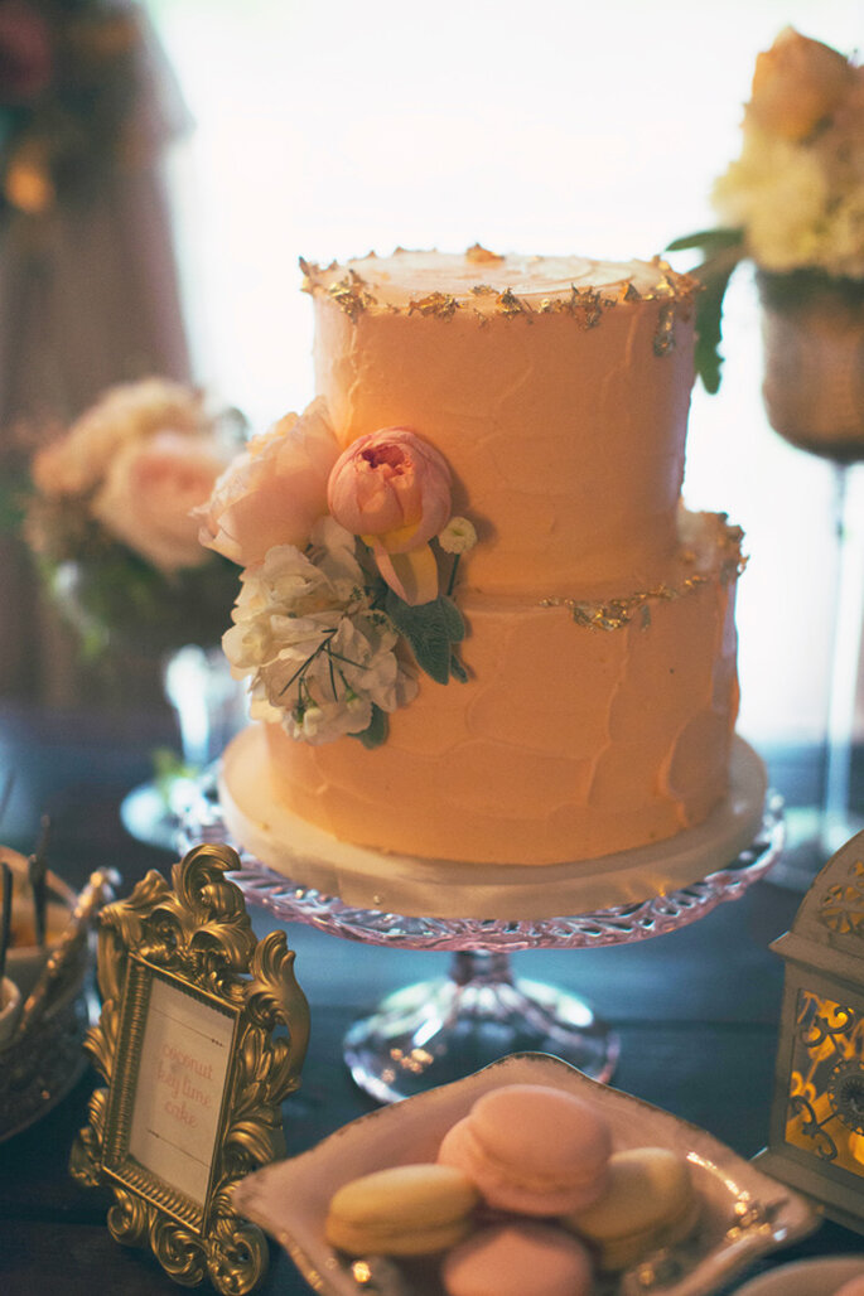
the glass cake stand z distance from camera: 815 mm
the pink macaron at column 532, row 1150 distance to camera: 575 mm
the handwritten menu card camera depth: 668 mm
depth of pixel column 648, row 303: 690 mm
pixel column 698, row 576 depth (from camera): 723 mm
